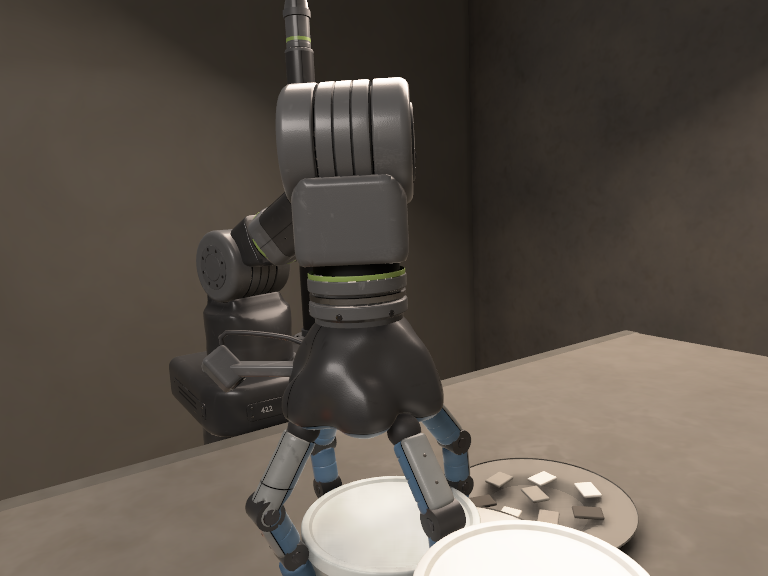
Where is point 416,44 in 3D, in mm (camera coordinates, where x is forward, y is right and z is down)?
(2870, 167, -1250)

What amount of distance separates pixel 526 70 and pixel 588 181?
2.188 ft

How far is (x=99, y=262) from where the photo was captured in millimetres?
2157

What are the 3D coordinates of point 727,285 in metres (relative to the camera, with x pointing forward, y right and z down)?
(2.101, 1.291, -0.009)

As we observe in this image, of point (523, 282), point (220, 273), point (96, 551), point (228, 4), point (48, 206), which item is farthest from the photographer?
point (523, 282)

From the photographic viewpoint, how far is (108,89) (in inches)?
83.24

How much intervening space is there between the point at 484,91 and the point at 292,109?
294.1 cm

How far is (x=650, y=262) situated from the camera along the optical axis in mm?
2343

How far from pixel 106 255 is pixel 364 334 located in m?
2.145

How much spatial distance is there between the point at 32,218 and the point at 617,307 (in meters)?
2.388

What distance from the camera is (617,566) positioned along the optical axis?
0.250m

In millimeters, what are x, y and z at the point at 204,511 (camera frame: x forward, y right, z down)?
(571, -183, 228)

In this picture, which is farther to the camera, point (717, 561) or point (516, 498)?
point (516, 498)

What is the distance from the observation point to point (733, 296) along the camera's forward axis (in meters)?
2.088

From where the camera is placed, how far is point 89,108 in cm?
208.6

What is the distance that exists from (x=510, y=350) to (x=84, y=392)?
6.799 feet

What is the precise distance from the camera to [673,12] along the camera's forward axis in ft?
7.035

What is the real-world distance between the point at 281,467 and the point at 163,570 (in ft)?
0.835

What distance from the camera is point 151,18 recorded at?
217.1 cm

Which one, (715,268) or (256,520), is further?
(715,268)

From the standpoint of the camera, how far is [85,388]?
2175 millimetres

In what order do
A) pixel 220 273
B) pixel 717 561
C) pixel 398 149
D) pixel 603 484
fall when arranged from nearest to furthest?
pixel 398 149
pixel 717 561
pixel 603 484
pixel 220 273

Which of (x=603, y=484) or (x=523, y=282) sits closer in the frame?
(x=603, y=484)
